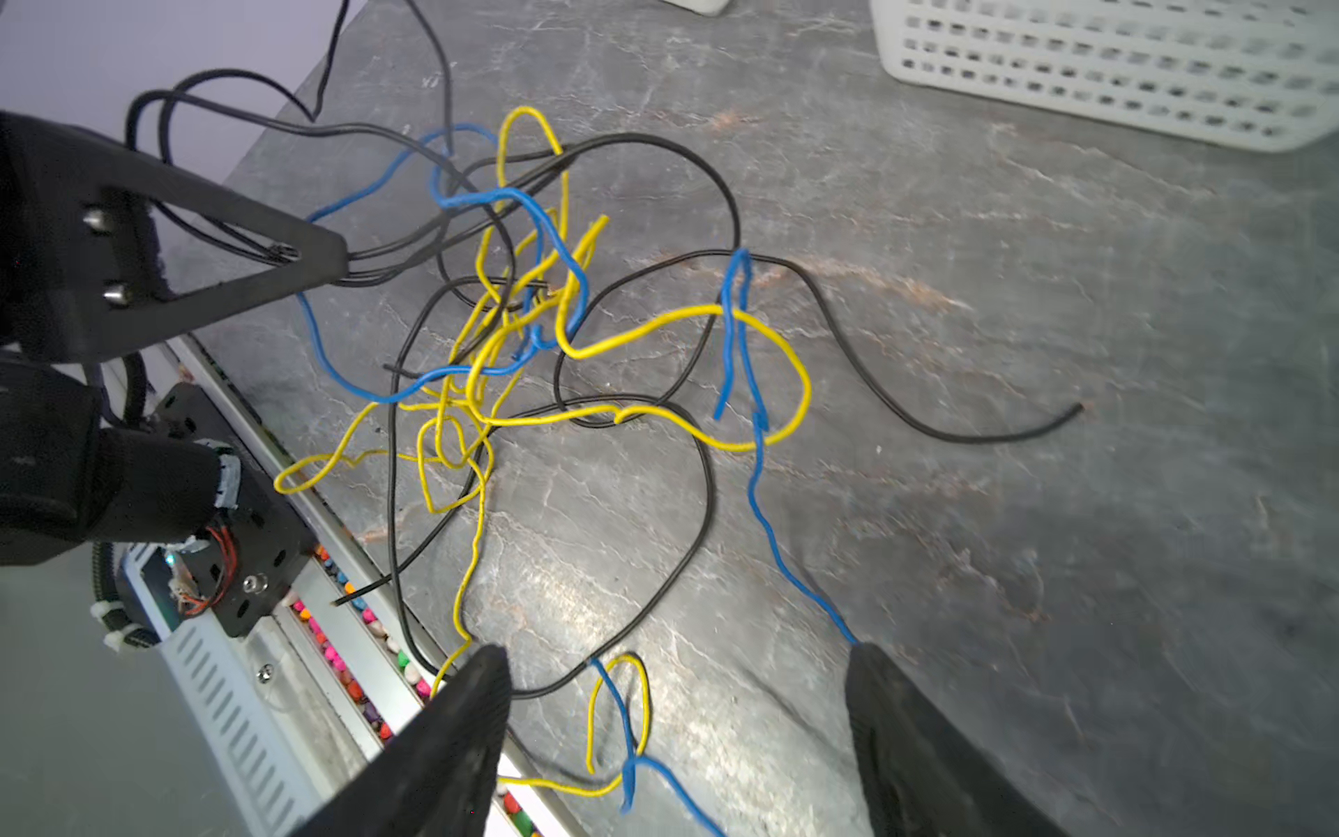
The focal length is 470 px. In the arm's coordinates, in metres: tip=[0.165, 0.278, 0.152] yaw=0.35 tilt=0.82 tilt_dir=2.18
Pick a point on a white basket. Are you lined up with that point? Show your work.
White basket: pixel (1215, 71)
Where the gripper would land if it went straight down: (751, 609)
Gap right in the picture ~ 0.203 m
Gap up in the picture ~ 0.194 m
Picture right, in the arm's axes = (cos(yaw), sin(yaw)) = (cos(0.35), sin(0.35)) = (0.939, 0.343)
Picture up, in the arm's axes = (-sin(yaw), cos(yaw)) = (-0.343, 0.939)
Move = gap right * picture right + gap up * picture up = 0.203 * (0.939, 0.343) + 0.194 * (-0.343, 0.939) = (0.124, 0.252) m
Goal = tip + move = (0.165, 0.278) + (0.124, 0.252) = (0.289, 0.530) m
Distance to move = sqrt(0.124**2 + 0.252**2) = 0.281 m
Lined up (within 0.02 m)? 0.281 >= 0.02, so no
